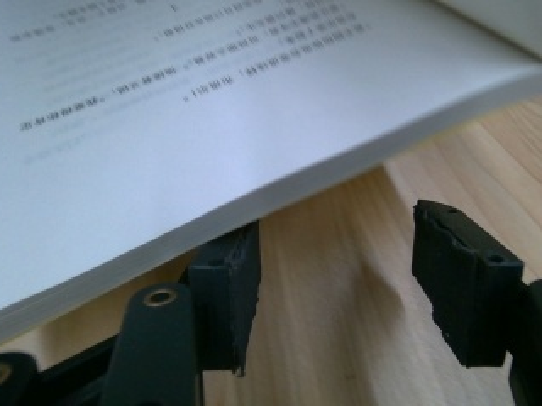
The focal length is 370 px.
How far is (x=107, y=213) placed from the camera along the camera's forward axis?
0.069 meters

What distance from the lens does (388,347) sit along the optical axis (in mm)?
104

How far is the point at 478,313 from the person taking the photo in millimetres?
66

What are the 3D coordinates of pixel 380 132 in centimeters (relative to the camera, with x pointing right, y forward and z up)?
(2.4, 7.9, 1.5)

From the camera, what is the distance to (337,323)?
106 millimetres

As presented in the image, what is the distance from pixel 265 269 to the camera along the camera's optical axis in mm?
113

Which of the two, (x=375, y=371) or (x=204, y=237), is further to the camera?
(x=375, y=371)

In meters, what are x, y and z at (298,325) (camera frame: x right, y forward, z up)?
(0.008, 0.105, -0.035)

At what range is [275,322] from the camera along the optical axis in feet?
0.347

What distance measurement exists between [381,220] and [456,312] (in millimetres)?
53

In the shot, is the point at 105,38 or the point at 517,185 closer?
the point at 105,38

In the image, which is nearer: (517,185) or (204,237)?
(204,237)

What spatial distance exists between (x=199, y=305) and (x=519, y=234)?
0.116 m

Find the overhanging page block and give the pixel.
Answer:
(158, 127)

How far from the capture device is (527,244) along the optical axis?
121 millimetres

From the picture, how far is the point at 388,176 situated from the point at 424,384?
0.069 metres

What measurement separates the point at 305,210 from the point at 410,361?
56 mm

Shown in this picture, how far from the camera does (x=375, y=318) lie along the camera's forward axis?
4.22 inches
